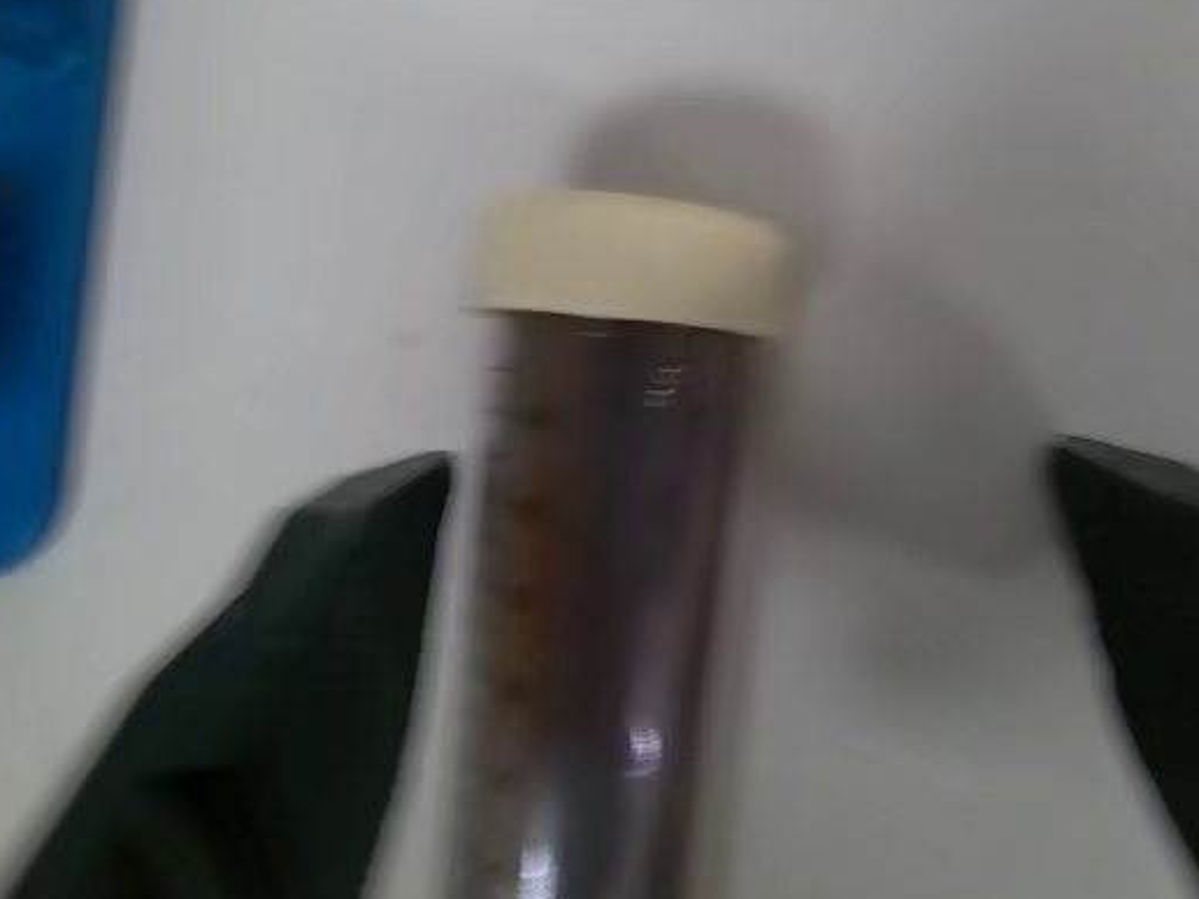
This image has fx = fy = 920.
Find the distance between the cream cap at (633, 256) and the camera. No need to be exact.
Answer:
9 cm.
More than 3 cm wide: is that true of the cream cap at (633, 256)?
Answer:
No.
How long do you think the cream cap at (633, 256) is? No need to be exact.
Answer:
3 cm.
